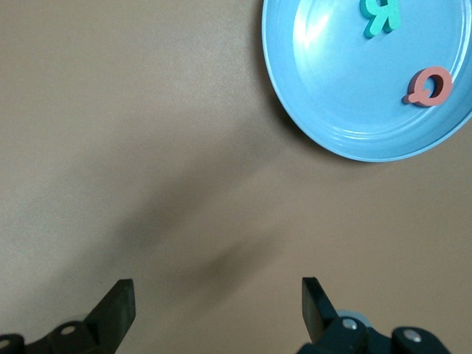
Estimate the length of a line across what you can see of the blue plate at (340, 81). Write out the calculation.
Physical size ≈ 11.2 cm
Edges: (366, 19), (366, 161)
Apparent size = 161 − 19 = 142 px
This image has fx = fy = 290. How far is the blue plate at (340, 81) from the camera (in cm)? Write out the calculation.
Distance from the camera = focal length × physical size / apparent size = 290 × 11.2 / 142 = 22.9 cm
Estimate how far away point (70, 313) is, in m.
0.254
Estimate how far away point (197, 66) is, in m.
0.221
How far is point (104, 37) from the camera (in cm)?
20.9
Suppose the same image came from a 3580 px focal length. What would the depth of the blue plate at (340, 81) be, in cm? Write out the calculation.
Distance from the camera = focal length × physical size / apparent size = 3580 × 11.2 / 142 = 282.4 cm
